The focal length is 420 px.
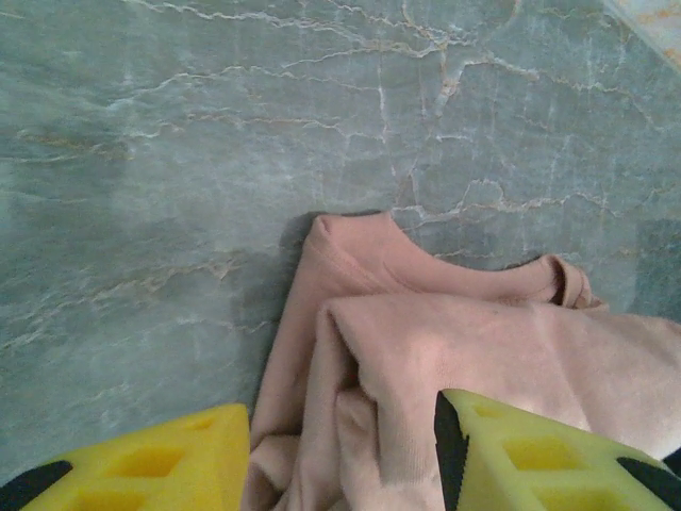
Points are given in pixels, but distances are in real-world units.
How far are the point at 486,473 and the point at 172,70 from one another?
140mm

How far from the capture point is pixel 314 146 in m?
0.166

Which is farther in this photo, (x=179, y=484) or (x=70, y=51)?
(x=70, y=51)

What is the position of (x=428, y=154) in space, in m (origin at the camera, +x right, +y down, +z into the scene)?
(0.044, -0.048, 0.197)

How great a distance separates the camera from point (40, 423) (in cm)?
13.5

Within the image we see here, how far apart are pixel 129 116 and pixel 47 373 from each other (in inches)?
3.39

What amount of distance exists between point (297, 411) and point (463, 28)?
18.8 cm

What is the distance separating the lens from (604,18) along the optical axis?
0.810 ft

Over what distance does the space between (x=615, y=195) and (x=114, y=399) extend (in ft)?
1.069

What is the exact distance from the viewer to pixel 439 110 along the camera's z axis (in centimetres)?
19.5

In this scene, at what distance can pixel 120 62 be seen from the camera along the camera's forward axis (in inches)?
5.00

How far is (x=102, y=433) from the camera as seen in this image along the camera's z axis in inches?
5.73

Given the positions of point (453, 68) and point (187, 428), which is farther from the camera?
point (453, 68)

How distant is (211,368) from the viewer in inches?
6.37

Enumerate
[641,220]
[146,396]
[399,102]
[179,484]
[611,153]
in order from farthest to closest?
1. [641,220]
2. [611,153]
3. [399,102]
4. [146,396]
5. [179,484]

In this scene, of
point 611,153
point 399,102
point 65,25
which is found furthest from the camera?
point 611,153

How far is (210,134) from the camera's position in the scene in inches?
5.70

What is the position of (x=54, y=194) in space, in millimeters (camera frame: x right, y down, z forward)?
(-84, -19, 125)

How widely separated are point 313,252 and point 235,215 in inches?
1.28

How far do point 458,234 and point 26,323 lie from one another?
0.186 meters

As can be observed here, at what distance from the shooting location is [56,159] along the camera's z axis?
0.405 feet

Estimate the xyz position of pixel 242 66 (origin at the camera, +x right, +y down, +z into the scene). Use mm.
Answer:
(-33, -66, 146)

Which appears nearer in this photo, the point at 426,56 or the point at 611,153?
the point at 426,56
